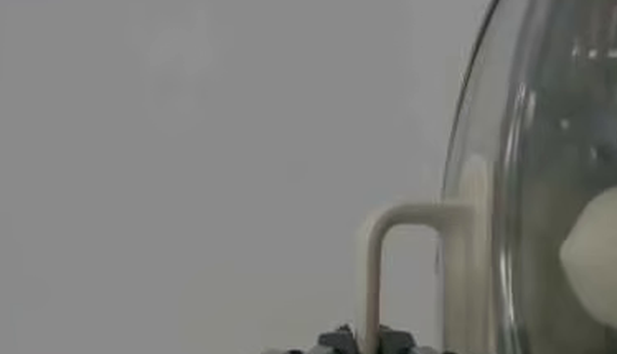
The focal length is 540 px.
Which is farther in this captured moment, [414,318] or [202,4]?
[202,4]

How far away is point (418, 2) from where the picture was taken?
0.539 metres

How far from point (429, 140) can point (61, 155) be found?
0.354 metres

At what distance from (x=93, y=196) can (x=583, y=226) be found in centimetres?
43.2

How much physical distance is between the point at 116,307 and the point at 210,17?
29.3cm

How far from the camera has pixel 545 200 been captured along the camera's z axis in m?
0.294

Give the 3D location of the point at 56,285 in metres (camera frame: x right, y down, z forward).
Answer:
(-0.237, 0.103, 0.523)

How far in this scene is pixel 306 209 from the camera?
0.522m

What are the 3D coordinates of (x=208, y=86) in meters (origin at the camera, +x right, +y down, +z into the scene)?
(-0.095, -0.087, 0.537)

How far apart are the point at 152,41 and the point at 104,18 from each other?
0.052 m

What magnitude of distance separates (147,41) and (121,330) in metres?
0.277

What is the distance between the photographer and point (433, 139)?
525 millimetres

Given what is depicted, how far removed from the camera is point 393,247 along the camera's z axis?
20.38 inches

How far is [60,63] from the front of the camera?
54.2cm

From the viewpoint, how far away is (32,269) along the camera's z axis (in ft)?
1.723

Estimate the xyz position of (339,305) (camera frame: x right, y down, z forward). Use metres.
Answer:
(0.030, 0.123, 0.511)

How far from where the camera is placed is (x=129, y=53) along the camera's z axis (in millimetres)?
542

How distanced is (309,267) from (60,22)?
1.111 feet

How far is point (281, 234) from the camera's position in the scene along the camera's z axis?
520 mm
